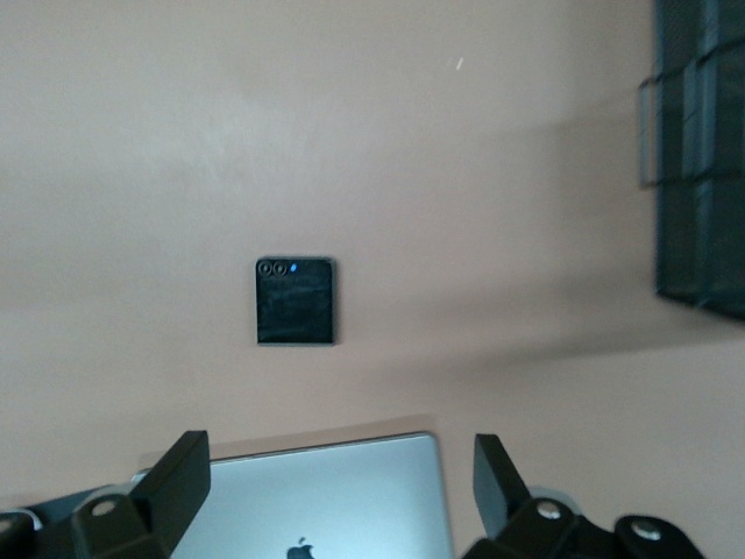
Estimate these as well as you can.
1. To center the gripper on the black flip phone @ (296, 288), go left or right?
left
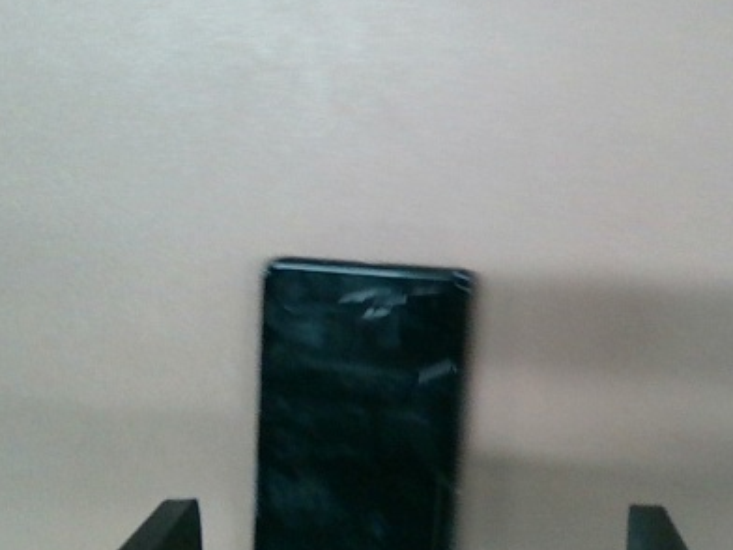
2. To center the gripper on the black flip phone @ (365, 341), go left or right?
left
